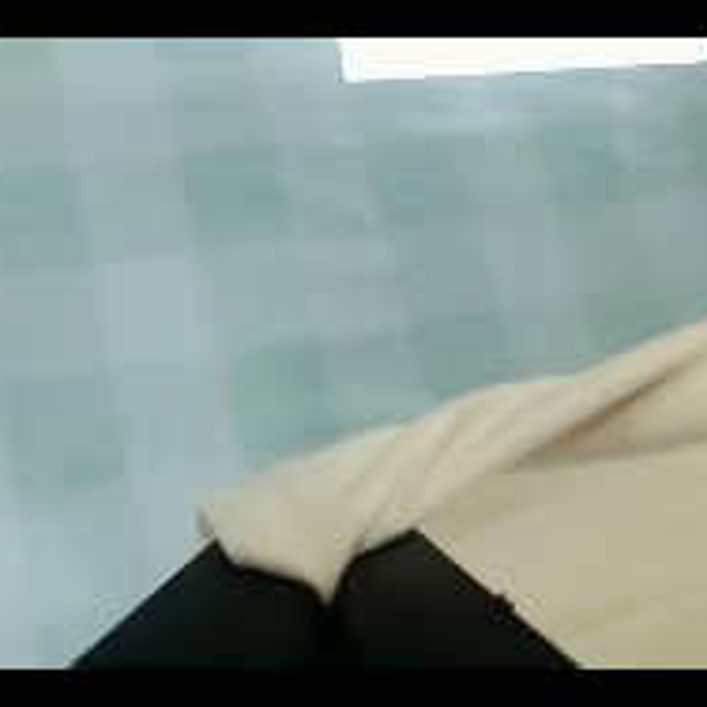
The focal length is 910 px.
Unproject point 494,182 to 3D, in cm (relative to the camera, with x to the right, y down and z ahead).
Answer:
(5.9, -7.2, 38.3)

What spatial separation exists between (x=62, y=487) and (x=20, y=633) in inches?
1.94

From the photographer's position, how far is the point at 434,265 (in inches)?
14.39

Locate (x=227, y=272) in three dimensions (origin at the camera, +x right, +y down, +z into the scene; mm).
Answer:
(-48, -31, 343)

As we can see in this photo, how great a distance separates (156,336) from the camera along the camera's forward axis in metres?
0.33

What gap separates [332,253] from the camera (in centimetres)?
35.6

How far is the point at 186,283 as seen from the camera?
1.109 ft

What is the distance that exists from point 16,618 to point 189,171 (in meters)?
0.17

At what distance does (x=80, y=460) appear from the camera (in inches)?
12.26

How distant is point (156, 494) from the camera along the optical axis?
0.31 m

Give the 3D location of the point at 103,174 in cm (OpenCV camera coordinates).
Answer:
(-9.5, -6.8, 34.1)

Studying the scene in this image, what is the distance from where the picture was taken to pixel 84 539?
30.4 cm

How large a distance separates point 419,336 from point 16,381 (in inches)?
5.91

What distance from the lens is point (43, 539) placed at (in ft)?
0.99

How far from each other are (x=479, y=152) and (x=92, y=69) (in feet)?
0.53

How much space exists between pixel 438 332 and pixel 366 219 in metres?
0.05

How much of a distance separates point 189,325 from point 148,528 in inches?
2.97

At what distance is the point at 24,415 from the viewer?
12.24 inches
